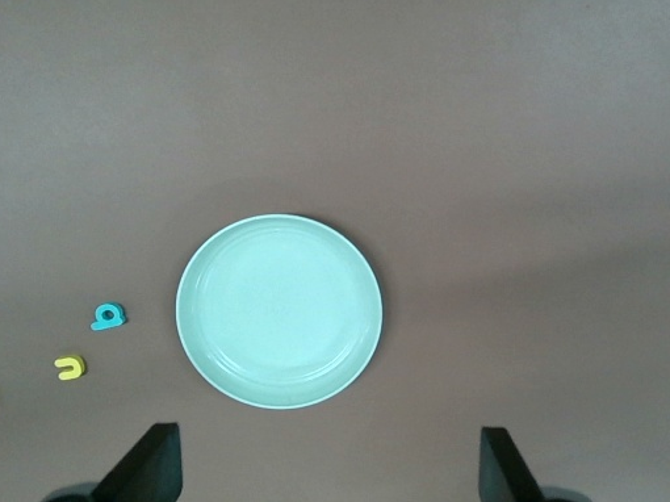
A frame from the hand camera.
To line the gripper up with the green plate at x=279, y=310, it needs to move 7.6 centimeters left.
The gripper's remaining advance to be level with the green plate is 34.9 centimeters.
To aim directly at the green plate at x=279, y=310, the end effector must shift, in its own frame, down.
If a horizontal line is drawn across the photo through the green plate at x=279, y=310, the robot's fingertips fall below it.
